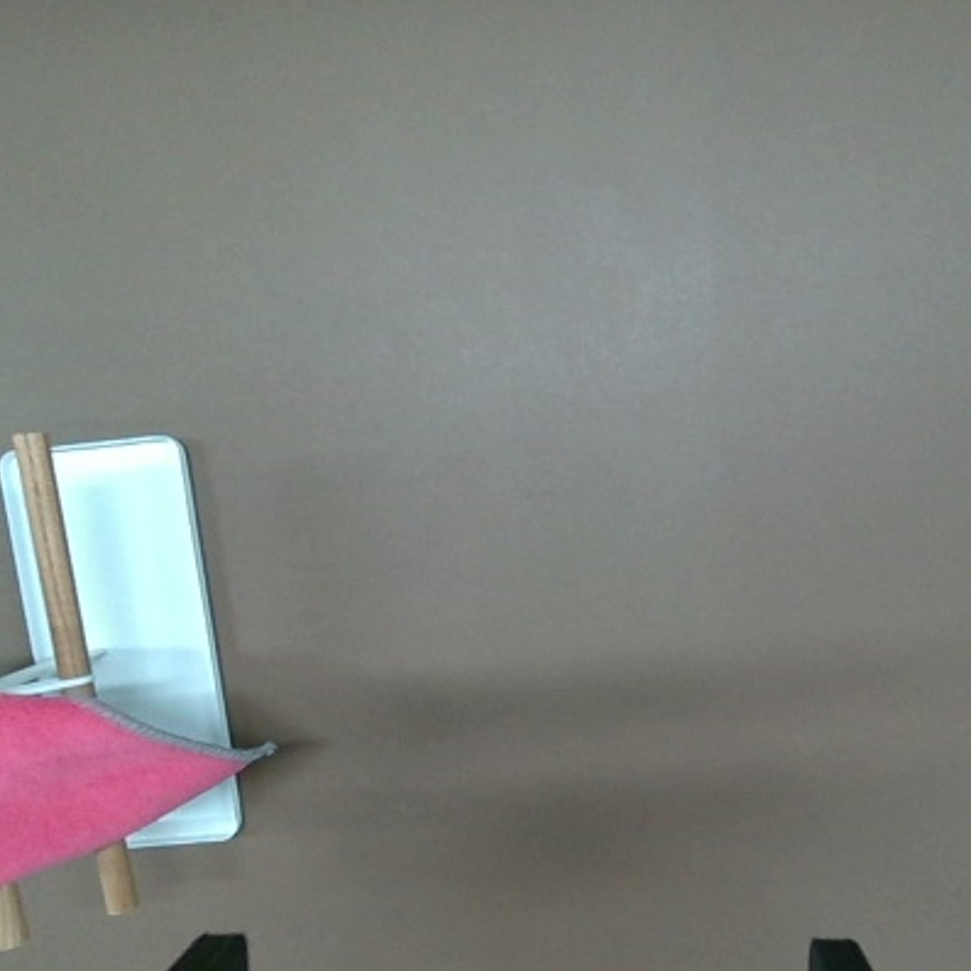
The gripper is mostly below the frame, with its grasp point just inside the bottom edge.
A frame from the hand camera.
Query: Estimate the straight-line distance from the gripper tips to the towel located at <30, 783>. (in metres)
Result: 0.362 metres.
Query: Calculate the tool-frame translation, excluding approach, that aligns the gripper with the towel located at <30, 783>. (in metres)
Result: Left by 0.247 metres; down by 0.046 metres.
